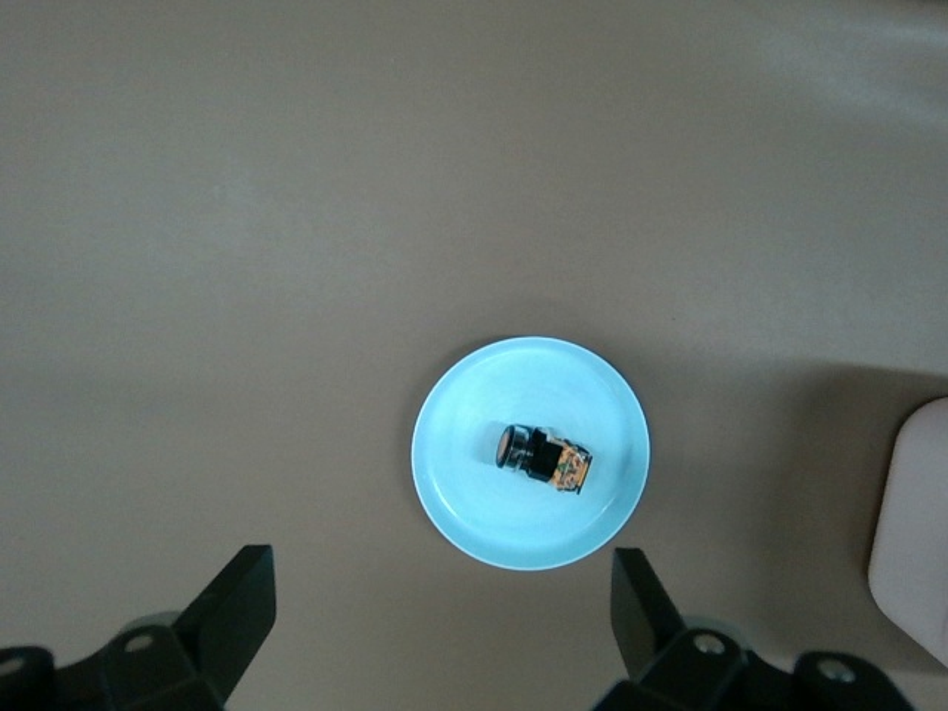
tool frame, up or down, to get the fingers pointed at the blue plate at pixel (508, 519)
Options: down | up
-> down
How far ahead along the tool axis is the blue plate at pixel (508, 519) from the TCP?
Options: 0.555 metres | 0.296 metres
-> 0.296 metres
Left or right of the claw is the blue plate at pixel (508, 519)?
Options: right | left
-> right
